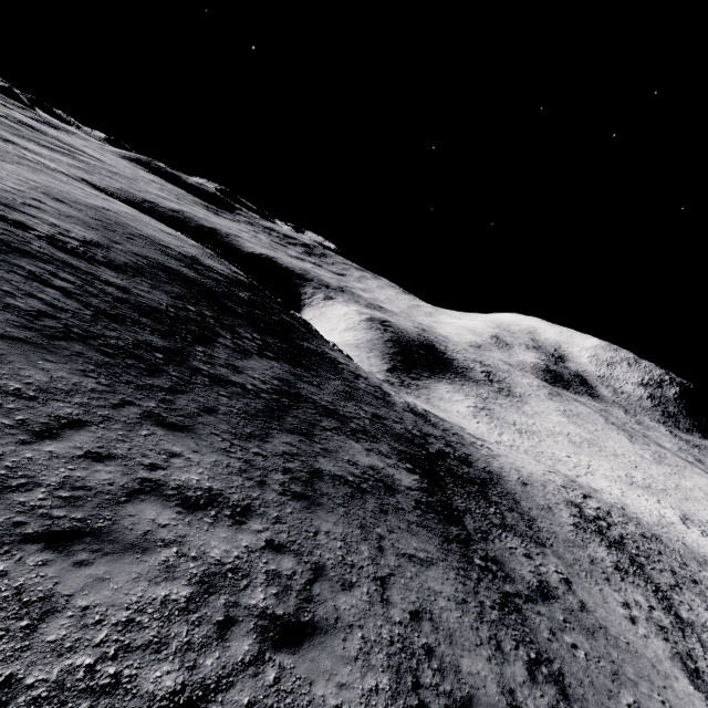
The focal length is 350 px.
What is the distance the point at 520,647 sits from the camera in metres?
10.7

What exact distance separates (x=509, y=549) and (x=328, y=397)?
1197 centimetres

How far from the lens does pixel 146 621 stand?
5129mm

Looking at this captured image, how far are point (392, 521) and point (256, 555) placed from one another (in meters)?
6.50

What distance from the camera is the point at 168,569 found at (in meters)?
6.03

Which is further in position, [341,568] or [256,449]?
[256,449]

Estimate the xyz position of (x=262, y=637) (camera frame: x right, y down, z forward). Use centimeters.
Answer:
(-154, 480, 598)

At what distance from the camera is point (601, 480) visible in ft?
174

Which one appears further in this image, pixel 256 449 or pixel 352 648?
pixel 256 449

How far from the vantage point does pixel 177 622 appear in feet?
17.6

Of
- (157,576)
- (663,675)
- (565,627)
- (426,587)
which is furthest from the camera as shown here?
(663,675)

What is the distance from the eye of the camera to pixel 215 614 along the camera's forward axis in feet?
19.1

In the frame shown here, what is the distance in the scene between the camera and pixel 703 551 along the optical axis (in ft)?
127

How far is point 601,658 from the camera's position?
13.2 metres

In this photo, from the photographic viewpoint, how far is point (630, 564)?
83.6 ft

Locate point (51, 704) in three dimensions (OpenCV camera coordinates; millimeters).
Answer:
(-3307, 3827, 3869)

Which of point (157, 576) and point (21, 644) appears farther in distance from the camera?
point (157, 576)

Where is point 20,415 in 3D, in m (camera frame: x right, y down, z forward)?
(-6.51, 1.20, 6.91)

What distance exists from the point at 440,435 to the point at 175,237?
27.7 metres

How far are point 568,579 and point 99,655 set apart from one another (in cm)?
2173

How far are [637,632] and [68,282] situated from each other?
96.5ft

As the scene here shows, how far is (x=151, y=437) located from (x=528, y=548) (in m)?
19.9

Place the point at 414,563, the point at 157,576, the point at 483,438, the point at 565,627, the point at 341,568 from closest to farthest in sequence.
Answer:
the point at 157,576 → the point at 341,568 → the point at 414,563 → the point at 565,627 → the point at 483,438
